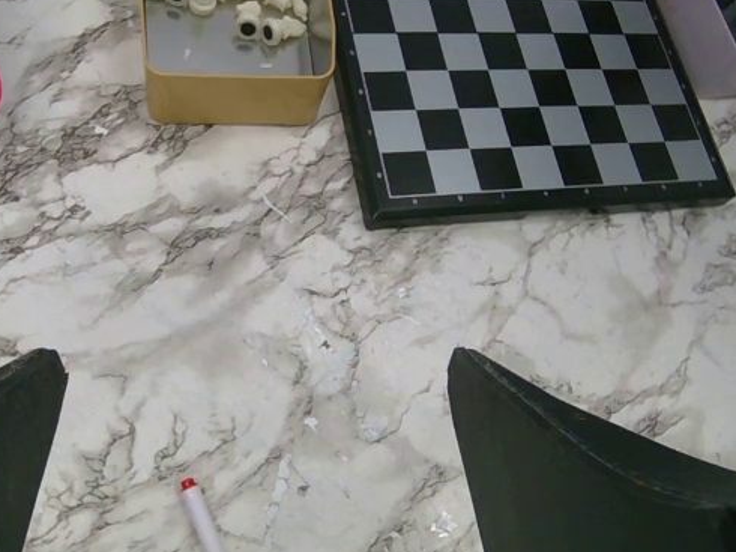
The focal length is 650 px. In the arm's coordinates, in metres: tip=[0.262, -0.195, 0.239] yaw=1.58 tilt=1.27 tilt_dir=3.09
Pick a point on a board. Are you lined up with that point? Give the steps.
Board: pixel (520, 107)
Going straight down, the gripper lands at: (196, 472)
Error right in the picture ≈ 0.215 m
Error up in the picture ≈ 0.247 m
Picture right, in the arm's axes = (cos(yaw), sin(yaw)) = (cos(1.58), sin(1.58)) = (-0.009, 1.000)
Picture up, in the arm's axes = (-sin(yaw), cos(yaw)) = (-1.000, -0.009)
Move = error right × picture right + error up × picture up = 0.215 × (-0.009, 1.000) + 0.247 × (-1.000, -0.009) = (-0.249, 0.213) m
New position = tip + move = (0.262, -0.195) + (-0.249, 0.213) = (0.013, 0.018) m
Distance to move = √((-0.249)² + 0.213²) = 0.328 m
Lined up (within 0.02 m)? 0.328 ≥ 0.02, so no
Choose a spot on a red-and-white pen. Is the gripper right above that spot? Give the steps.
Red-and-white pen: pixel (197, 509)
Going straight down, the gripper lands at: (196, 472)
Error right in the picture ≈ 0.002 m
Error up in the picture ≈ -0.020 m
Picture right, in the arm's axes = (cos(yaw), sin(yaw)) = (cos(1.58), sin(1.58)) = (-0.009, 1.000)
Picture up, in the arm's axes = (-sin(yaw), cos(yaw)) = (-1.000, -0.009)
Move = error right × picture right + error up × picture up = 0.002 × (-0.009, 1.000) + (-0.020) × (-1.000, -0.009) = (0.020, 0.002) m
New position = tip + move = (0.262, -0.195) + (0.020, 0.002) = (0.282, -0.193) m
Distance to move = √(0.020² + 0.002²) = 0.02010 m
Lined up (within 0.02 m)? 0.02010 ≥ 0.02, so no
